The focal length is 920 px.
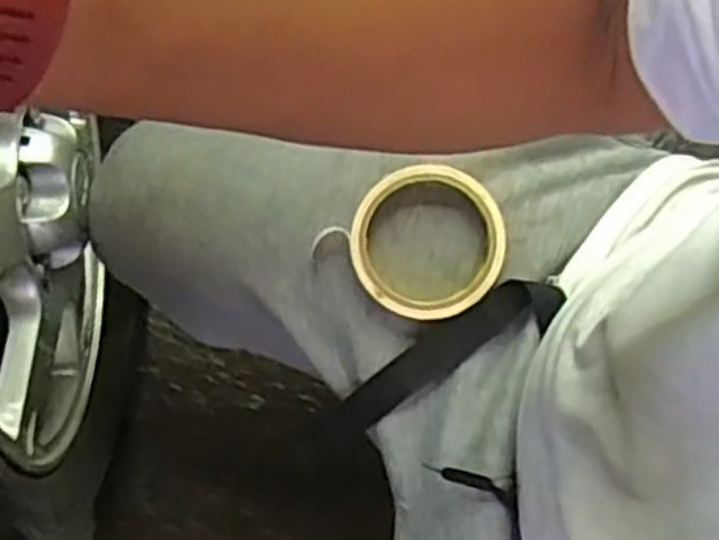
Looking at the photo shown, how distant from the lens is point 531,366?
0.535 metres

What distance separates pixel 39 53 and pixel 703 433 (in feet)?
0.909

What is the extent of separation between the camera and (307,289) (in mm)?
596

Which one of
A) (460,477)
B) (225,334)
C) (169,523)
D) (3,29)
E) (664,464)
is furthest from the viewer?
(169,523)

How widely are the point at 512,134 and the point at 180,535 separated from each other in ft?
2.118

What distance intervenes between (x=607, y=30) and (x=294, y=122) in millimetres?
103

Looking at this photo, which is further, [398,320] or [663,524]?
[398,320]

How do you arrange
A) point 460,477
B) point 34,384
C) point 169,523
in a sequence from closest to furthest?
point 460,477
point 34,384
point 169,523

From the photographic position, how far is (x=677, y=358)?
1.181 ft

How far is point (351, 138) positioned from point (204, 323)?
396 millimetres

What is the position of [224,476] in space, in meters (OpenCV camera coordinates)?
(-0.128, 0.196, 0.869)

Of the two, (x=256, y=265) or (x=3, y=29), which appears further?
(x=256, y=265)

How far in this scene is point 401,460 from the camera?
1.894 feet

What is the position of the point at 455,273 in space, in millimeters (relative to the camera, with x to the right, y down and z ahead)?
(60, 2, 583)

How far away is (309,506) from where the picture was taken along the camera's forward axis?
856 mm

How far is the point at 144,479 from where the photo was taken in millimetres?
863

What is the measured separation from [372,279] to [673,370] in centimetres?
23.6

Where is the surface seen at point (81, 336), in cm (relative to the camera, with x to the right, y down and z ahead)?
(-22.5, 5.4, 73.7)

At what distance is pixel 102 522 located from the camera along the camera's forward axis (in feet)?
2.754

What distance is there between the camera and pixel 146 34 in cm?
21.7

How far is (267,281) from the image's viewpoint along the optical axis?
0.605 metres

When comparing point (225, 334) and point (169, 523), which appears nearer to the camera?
point (225, 334)

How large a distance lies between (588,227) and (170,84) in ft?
1.288
